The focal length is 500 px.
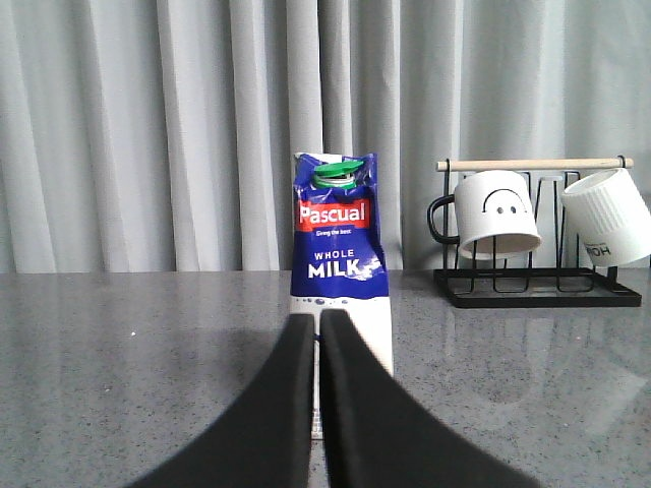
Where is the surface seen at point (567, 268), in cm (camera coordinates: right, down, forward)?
(34.5, 6.8, 71.8)

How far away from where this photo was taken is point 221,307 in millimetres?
630

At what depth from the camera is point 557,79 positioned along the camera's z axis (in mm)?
756

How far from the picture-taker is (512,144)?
2.475 ft

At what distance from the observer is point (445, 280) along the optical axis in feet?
2.290

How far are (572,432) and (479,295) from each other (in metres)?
0.291

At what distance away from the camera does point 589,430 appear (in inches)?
14.36

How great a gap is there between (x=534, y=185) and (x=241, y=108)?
1.422ft

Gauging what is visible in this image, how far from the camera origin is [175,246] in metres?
0.800

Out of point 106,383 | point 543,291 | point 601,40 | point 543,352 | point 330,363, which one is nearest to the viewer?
point 330,363

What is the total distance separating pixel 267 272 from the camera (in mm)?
780

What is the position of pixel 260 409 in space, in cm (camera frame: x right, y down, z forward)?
(-1.0, 2.8, 7.4)

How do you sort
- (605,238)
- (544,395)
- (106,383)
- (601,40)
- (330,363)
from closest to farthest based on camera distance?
(330,363) < (544,395) < (106,383) < (605,238) < (601,40)

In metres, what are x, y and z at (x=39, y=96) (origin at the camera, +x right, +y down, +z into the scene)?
(-0.435, -0.191, 0.764)

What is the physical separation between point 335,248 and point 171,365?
239mm

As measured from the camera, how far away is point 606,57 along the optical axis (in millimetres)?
757

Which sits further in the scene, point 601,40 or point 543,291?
point 601,40

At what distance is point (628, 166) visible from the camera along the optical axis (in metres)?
0.637

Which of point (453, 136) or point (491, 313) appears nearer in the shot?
point (491, 313)

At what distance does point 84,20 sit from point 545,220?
2.342 feet

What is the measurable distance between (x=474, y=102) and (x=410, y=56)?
0.121 m

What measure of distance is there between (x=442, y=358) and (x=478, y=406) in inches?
3.34

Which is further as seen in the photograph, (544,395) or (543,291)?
(543,291)
